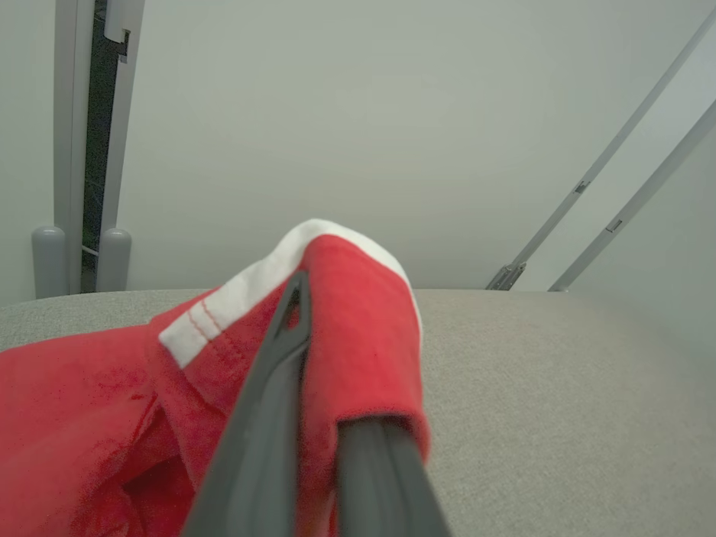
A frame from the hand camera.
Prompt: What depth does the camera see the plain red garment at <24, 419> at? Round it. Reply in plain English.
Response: Its depth is about 16 cm.

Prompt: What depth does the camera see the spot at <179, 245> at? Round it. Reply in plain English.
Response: Its depth is about 55 cm.

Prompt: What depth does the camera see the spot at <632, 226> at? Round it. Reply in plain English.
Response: Its depth is about 91 cm.

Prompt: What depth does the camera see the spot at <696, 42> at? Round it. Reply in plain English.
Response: Its depth is about 78 cm.

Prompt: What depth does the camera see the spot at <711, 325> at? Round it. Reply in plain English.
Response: Its depth is about 78 cm.

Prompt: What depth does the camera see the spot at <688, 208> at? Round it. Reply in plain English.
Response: Its depth is about 82 cm.

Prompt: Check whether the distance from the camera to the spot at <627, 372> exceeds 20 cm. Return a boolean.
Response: True

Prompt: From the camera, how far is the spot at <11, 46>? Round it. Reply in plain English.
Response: 30 cm from the camera.

